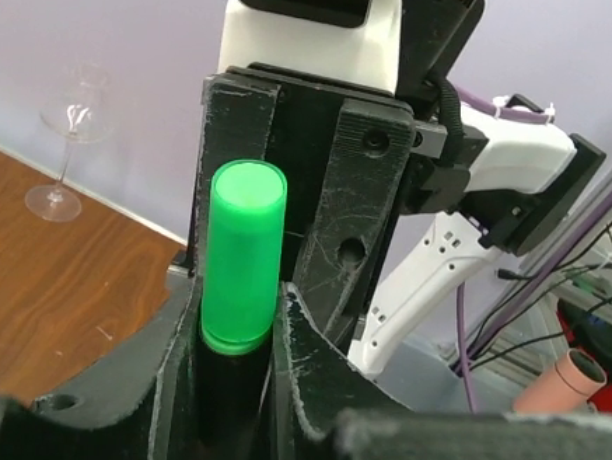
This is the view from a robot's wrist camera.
Q1. How far does the surface at (x=69, y=365) lie from the point of view of this shot?
[A] 2221 millimetres
[B] 1152 millimetres
[C] 310 millimetres
[D] 598 millimetres
A1. D

Q2. Tell me the distance between the camera and the surface at (x=321, y=317).
[A] 88 millimetres
[B] 47 millimetres
[C] 25 millimetres
[D] 165 millimetres
A2. D

Q3. Could you figure out which of the marker @ (x=228, y=422) and the surface at (x=490, y=335) is farther away?
[A] the marker @ (x=228, y=422)
[B] the surface at (x=490, y=335)
A3. B

Q4. Please tell me the depth of the surface at (x=24, y=132) as seen from the camera.
[A] 1690 millimetres
[B] 868 millimetres
A4. B

